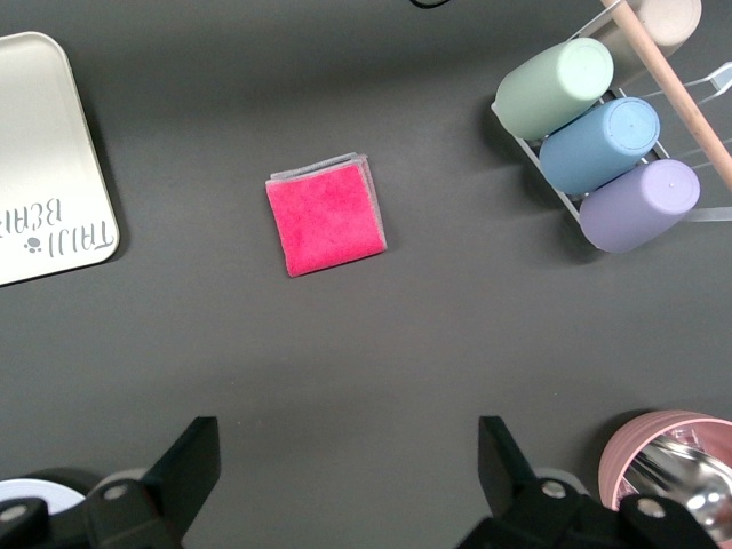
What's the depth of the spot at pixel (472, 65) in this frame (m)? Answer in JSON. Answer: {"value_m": 0.520}
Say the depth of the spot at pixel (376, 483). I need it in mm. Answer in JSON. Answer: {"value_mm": 577}
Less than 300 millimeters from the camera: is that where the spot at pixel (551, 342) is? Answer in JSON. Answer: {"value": false}
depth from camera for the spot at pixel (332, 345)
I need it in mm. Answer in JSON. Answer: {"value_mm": 555}
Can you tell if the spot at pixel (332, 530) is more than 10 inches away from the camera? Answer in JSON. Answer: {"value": true}
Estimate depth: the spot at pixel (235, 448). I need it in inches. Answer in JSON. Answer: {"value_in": 22.4}
